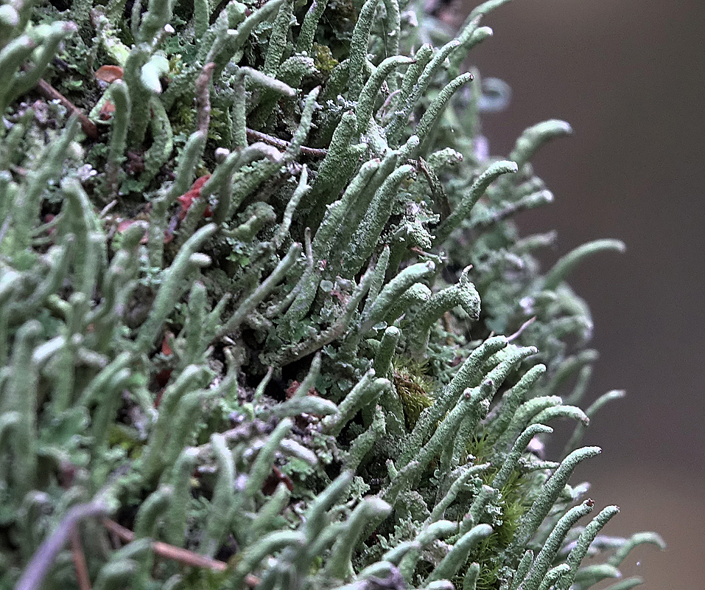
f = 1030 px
the red plant fragment @ (192, 197) / the thin twig @ (284, 144) distance: 1.6 cm.
distance camera to the red plant fragment @ (192, 197): 11.6 cm.
